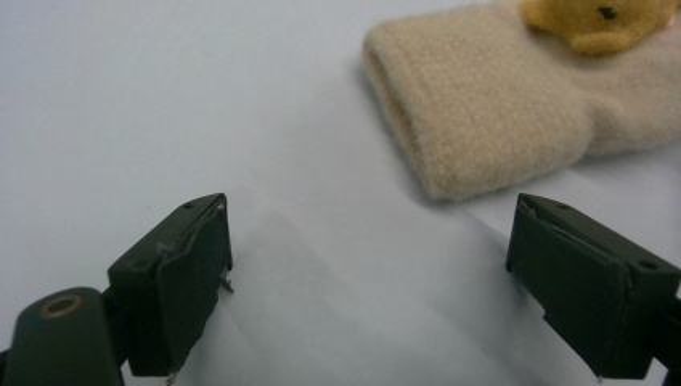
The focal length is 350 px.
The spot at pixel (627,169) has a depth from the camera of 12 cm.
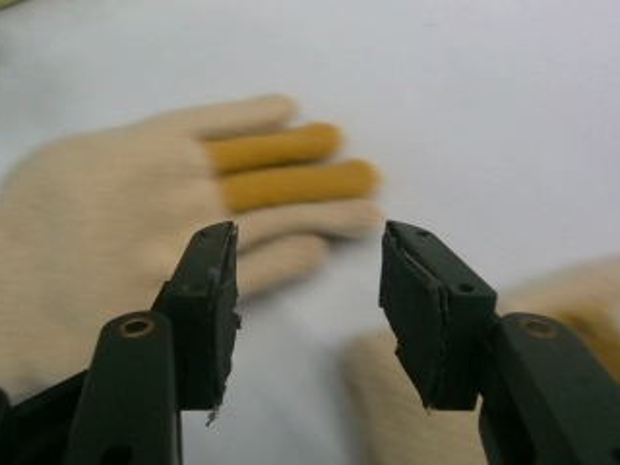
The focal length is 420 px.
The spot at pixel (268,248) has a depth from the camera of 17 cm.
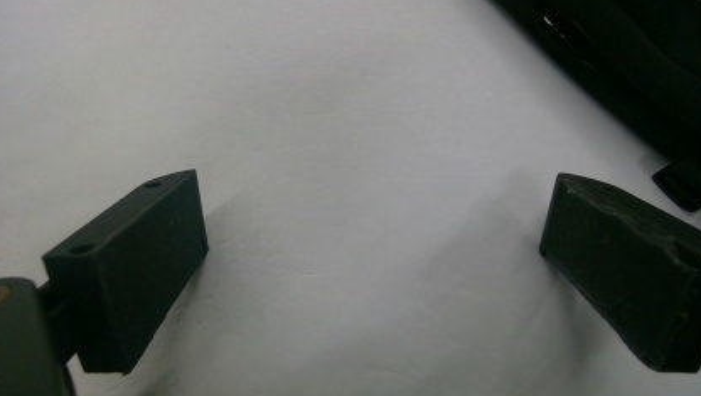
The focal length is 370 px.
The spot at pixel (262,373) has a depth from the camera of 9 cm.
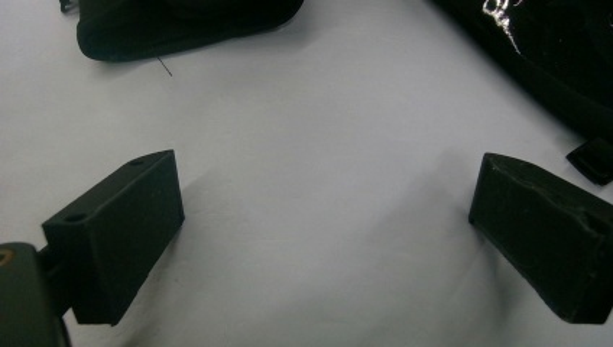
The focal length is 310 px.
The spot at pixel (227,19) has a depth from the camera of 13 cm.
